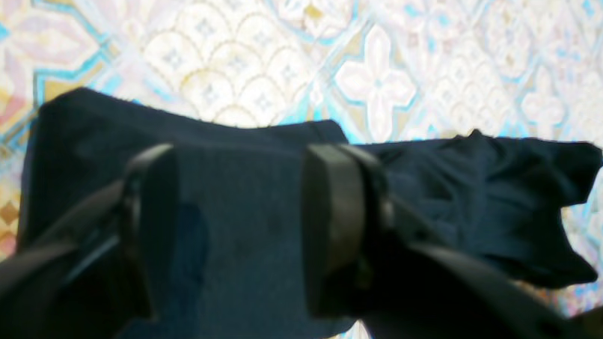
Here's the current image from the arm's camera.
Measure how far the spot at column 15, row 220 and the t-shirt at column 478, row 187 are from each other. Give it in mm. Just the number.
320
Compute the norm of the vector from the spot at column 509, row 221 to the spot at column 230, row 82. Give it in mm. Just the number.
283
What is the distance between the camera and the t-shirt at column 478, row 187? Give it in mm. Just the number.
342
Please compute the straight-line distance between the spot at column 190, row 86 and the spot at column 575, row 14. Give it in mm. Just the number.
516
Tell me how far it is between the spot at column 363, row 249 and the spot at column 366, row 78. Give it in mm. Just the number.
245
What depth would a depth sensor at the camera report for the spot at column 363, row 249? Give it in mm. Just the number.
88
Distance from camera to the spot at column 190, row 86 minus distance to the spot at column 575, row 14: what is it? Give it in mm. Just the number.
-310
